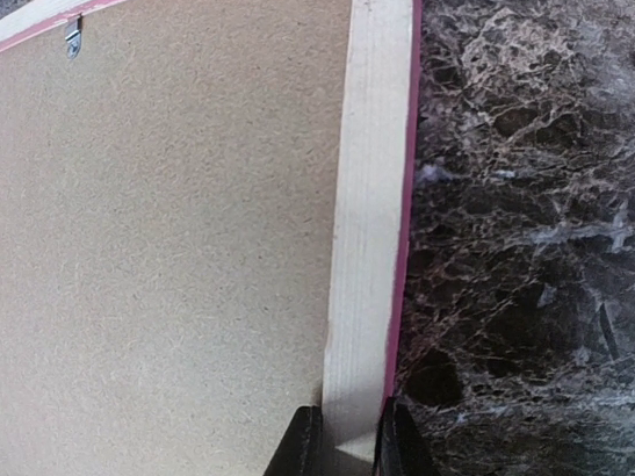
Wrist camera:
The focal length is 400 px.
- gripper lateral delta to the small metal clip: 108mm to the left
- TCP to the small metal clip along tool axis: 76mm
